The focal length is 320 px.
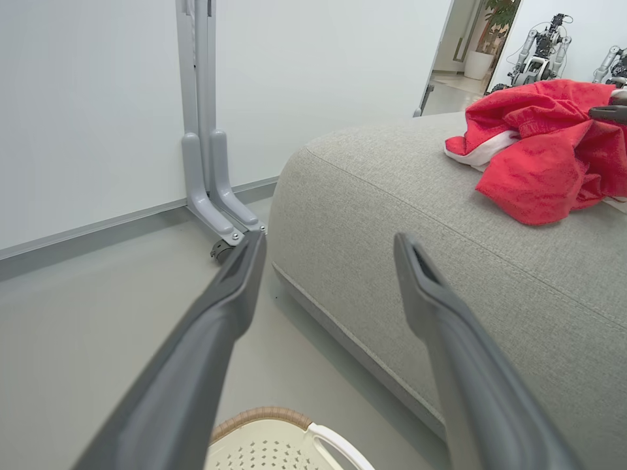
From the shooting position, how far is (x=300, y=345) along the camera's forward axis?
1.898ft

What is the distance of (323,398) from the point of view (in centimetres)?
50.9

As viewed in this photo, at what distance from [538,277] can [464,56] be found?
5.33m

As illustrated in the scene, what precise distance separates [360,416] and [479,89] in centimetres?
463.7

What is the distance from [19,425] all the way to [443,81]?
4.78 m

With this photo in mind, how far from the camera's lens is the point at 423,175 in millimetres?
399

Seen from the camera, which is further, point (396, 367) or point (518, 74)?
point (518, 74)

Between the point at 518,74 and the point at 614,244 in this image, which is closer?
the point at 614,244

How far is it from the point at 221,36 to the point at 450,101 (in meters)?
3.19

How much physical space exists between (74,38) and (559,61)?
13.268 feet

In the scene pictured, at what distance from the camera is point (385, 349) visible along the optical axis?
0.42m

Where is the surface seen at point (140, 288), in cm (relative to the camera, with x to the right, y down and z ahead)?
(-33.2, 10.3, 62.3)

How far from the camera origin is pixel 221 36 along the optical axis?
24.96 inches

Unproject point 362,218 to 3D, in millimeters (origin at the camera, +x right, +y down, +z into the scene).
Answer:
(63, -21, 401)

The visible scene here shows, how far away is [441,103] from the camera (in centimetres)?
305.5

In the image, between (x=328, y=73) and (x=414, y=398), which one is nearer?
(x=414, y=398)

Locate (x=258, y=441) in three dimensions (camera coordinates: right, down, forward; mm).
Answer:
(-59, 225, 352)

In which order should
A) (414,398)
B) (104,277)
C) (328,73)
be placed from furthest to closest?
(328,73) > (104,277) > (414,398)

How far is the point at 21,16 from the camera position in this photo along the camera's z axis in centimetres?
42.2

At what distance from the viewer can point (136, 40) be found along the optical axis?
0.54m

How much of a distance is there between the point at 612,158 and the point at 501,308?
7.99 inches

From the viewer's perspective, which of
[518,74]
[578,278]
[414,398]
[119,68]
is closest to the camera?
[578,278]

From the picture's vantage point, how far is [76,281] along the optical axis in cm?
61.6
